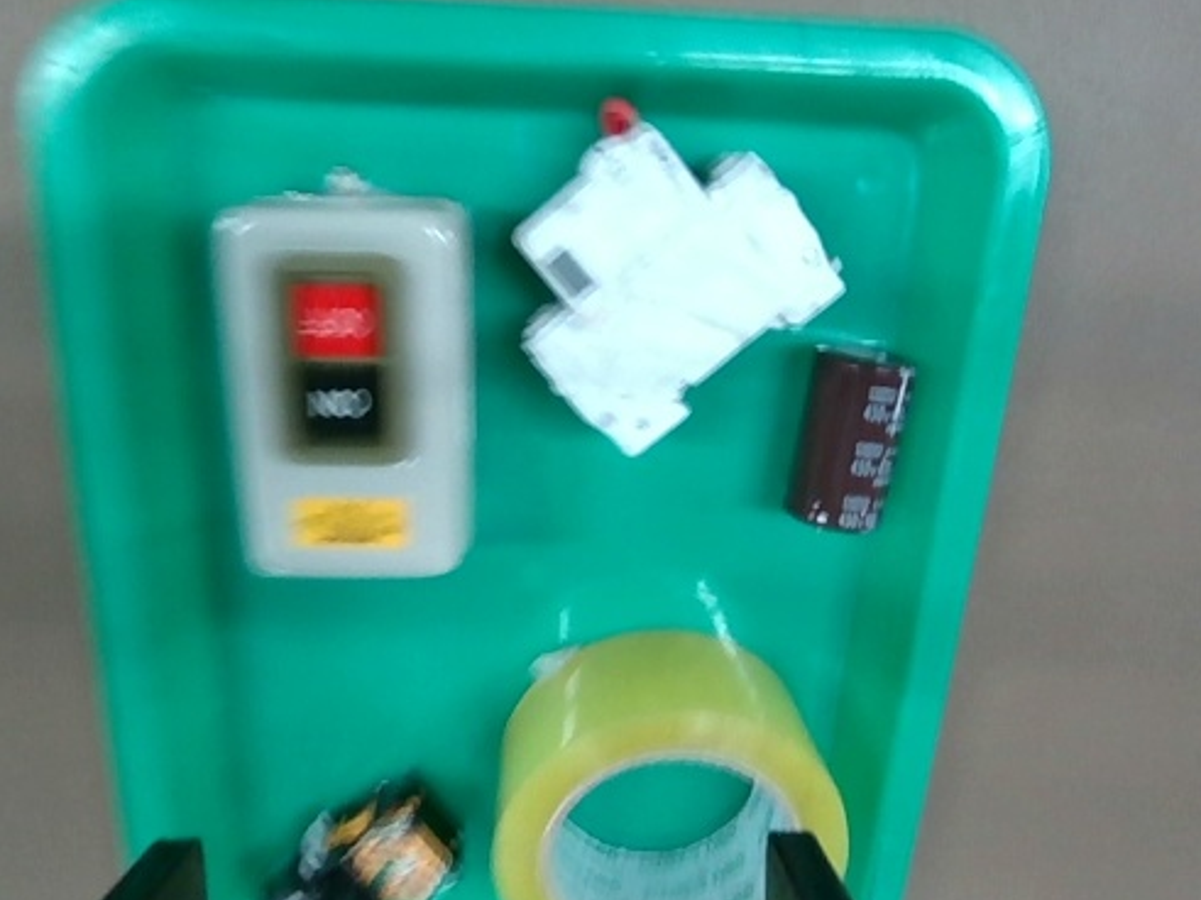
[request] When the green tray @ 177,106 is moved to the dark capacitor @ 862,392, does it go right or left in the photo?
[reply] Right.
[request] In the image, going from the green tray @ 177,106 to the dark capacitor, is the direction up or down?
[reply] Down.
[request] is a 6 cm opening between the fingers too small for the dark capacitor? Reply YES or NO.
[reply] NO.
